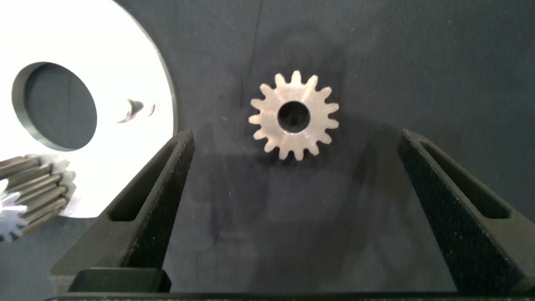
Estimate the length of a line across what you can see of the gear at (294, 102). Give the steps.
True span ≈ 3.7 cm
Endpoints: (291, 151), (296, 71)
Apparent span = √((296 - 291)² + (151 - 71)²) = 80 px
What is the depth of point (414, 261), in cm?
17.1
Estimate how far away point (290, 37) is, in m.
0.138
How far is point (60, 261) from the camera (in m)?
0.065
